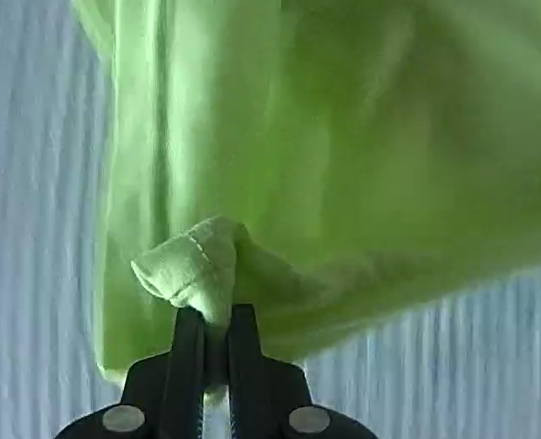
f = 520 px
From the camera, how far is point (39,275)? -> Around 0.185 m
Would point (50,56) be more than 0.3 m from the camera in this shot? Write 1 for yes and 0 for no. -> 0
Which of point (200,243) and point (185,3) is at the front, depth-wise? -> Point (200,243)
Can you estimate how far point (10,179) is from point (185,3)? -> Around 0.099 m
